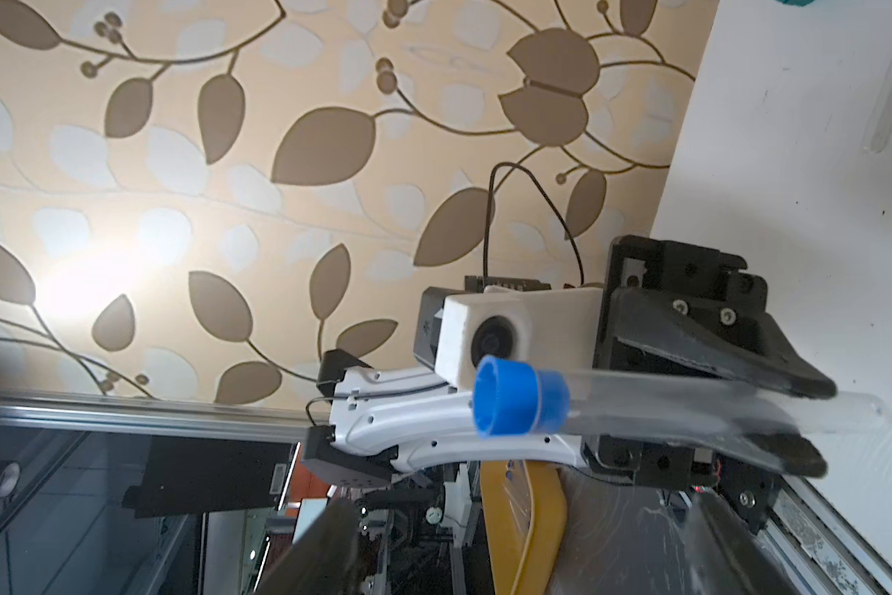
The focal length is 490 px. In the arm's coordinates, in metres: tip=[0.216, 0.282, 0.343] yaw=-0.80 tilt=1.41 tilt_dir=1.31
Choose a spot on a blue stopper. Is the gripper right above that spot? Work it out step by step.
Blue stopper: at (512, 399)
Where the gripper would land: right of the picture
Gap right in the picture ≈ -0.005 m
Gap up in the picture ≈ 0.025 m
Picture right, in the arm's axes = (cos(yaw), sin(yaw)) = (cos(-0.80), sin(-0.80)) = (0.697, -0.717)
Picture up, in the arm's axes = (-sin(yaw), cos(yaw)) = (0.717, 0.697)
Move = gap right * picture right + gap up * picture up = -0.005 * (0.697, -0.717) + 0.025 * (0.717, 0.697) = (0.014, 0.021) m
Goal = tip + move = (0.216, 0.282) + (0.014, 0.021) = (0.230, 0.303) m
Distance to move = sqrt(0.014^2 + 0.021^2) = 0.025 m
Lined up (within 0.02 m)? 0.025 >= 0.02, so no
